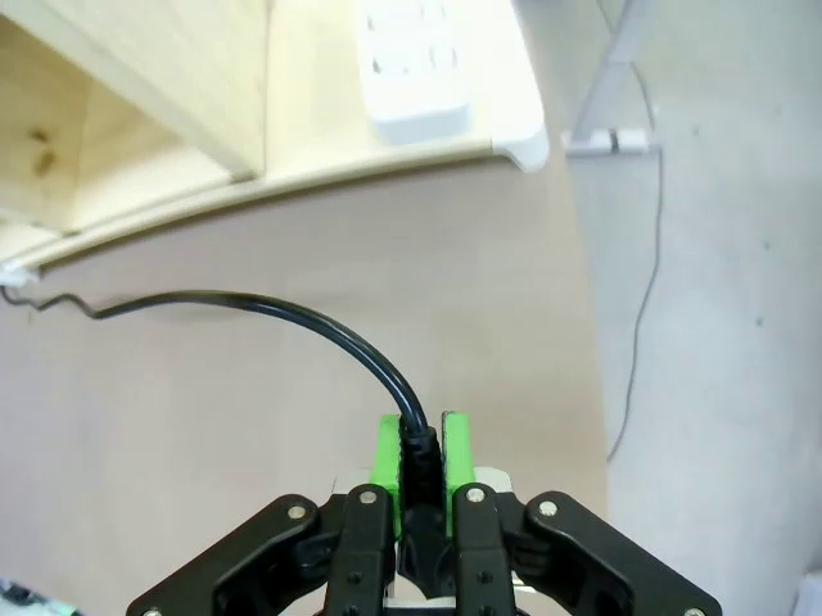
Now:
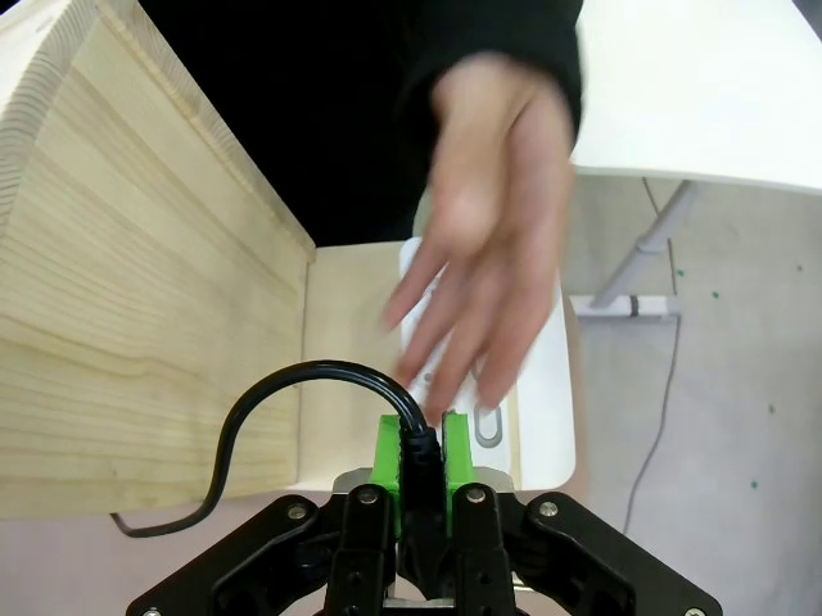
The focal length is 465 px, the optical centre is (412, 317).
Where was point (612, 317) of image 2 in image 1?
[594, 153]
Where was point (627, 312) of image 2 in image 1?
[608, 145]
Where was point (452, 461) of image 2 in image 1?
on the gripper
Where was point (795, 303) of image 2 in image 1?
[778, 142]
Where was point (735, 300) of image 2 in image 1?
[716, 137]
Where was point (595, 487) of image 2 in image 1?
[598, 321]
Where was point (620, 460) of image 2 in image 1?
[620, 292]
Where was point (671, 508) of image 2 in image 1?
[678, 342]
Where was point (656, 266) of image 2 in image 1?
[632, 105]
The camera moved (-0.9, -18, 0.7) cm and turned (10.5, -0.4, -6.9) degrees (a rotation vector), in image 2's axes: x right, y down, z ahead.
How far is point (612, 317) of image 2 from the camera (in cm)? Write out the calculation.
Same point in image 1: (594, 153)
Lens distortion: too large to triangulate
Depth ≈ 128.9 cm
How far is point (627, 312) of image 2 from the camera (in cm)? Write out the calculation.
Same point in image 1: (608, 145)
Lens distortion: too large to triangulate
Depth ≈ 124.8 cm
